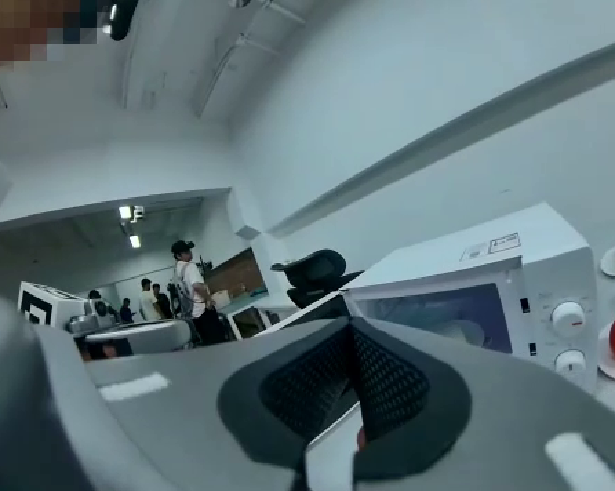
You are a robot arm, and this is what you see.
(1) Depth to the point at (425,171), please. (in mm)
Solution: 1147
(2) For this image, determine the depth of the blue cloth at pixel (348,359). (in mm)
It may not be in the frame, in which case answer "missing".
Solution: missing
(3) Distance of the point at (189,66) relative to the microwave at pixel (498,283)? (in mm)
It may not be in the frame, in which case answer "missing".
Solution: 2950
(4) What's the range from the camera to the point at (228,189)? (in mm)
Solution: 2587
